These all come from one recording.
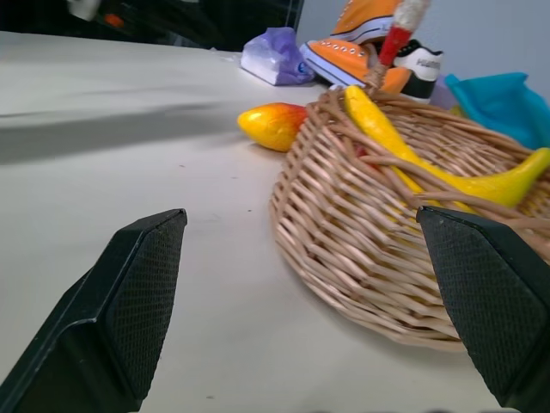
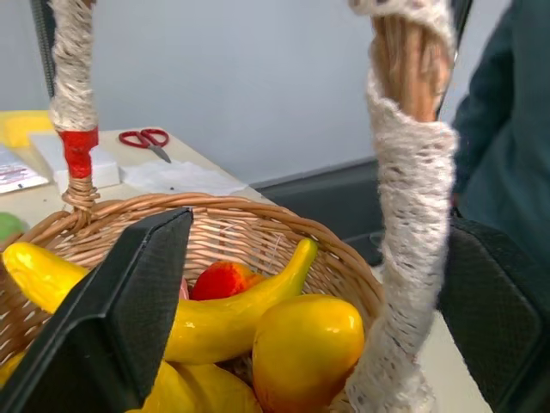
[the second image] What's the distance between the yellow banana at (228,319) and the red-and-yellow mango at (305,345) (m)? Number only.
0.057
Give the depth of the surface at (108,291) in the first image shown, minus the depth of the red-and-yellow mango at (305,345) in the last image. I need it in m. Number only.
-0.093
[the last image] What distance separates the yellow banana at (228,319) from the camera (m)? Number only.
0.194
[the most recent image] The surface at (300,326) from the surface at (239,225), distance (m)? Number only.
0.132
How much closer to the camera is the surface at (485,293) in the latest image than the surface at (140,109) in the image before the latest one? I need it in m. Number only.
0.332
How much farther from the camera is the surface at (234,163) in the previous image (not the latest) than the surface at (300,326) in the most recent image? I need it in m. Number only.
0.191
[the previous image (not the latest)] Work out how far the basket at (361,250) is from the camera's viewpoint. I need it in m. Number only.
0.191
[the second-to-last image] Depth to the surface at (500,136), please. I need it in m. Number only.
0.282
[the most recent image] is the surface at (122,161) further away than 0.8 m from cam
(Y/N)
N
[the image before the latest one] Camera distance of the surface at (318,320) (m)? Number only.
0.209
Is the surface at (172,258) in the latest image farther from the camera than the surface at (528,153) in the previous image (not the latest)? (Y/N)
N
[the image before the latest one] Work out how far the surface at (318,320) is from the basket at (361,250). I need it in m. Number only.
0.053
